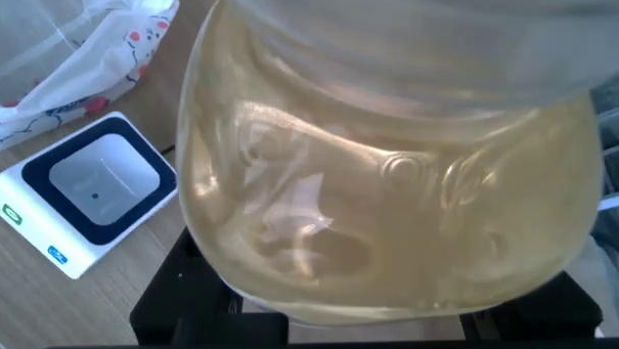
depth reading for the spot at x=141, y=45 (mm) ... 359
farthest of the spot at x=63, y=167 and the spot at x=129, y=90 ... spot at x=129, y=90
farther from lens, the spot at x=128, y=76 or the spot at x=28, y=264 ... spot at x=128, y=76
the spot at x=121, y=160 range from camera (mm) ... 295
